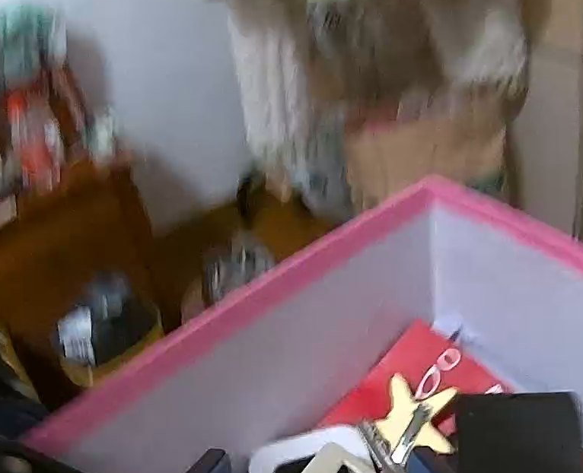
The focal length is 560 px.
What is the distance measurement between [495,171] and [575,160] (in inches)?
7.25

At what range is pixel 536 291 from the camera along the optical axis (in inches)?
9.85

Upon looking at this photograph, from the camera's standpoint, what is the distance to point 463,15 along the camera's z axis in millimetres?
985

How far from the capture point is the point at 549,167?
1.12 metres

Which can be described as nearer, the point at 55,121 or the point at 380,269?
the point at 380,269

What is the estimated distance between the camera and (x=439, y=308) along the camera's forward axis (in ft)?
1.04

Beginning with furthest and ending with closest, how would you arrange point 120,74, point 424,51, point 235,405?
point 120,74 > point 424,51 > point 235,405

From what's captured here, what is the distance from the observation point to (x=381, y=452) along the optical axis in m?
0.25

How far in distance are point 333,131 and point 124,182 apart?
42.2cm

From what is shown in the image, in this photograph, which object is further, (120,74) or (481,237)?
(120,74)

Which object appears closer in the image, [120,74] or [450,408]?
[450,408]

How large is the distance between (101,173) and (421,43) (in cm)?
70.7

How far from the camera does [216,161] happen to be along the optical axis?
1.49 meters

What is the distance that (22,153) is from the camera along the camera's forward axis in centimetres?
100.6

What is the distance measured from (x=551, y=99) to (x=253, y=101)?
1.944ft

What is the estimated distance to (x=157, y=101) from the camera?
1352 millimetres

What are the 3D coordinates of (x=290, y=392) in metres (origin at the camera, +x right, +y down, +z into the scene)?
(-0.001, 0.077, 0.275)

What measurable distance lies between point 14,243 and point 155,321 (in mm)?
303

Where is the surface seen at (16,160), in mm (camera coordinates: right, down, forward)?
(-539, -168, 1027)

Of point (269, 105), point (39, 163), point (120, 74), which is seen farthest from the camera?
point (120, 74)

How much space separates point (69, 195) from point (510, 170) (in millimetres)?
930

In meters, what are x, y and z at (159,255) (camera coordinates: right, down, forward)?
(-0.264, 0.033, 1.122)

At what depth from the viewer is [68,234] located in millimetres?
1000
